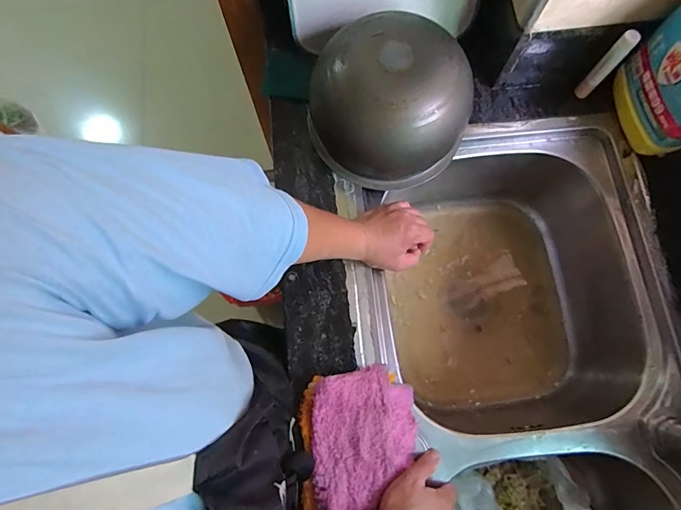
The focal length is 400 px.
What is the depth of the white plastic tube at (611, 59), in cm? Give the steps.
Edge pixels: (637, 31), (577, 97)
Real size ≈ 12.5 cm
Apparent size = √((637 − 577)² + (97 − 31)²) = 89 px
Depth = focal length × real size / apparent size = 400 × 12.5 / 89 = 56.2 cm
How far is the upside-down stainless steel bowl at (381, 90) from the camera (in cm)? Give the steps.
Edge pixels: (391, 11), (391, 189)
Real size ≈ 23.9 cm
Apparent size = 189 − 11 = 178 px
Depth = focal length × real size / apparent size = 400 × 23.9 / 178 = 53.7 cm
